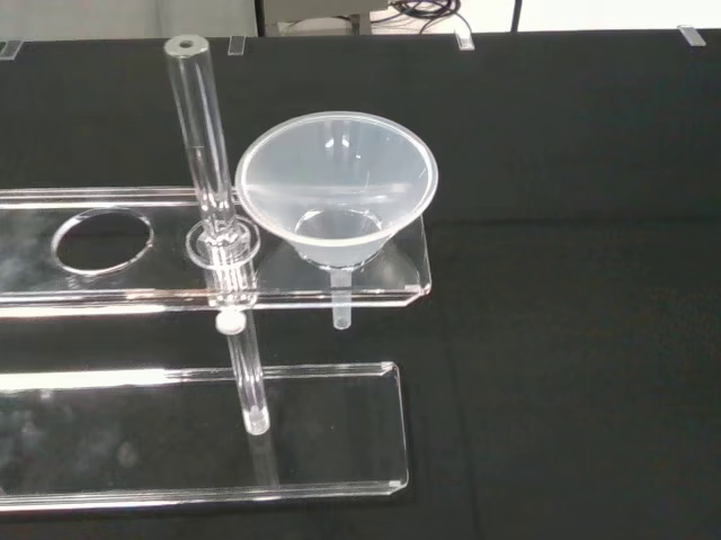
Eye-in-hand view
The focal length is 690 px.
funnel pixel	[336, 194]
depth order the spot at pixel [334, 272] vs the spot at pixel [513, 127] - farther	the spot at pixel [513, 127]
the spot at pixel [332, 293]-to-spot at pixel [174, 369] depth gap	18.8cm
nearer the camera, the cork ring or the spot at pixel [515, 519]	no cork ring visible
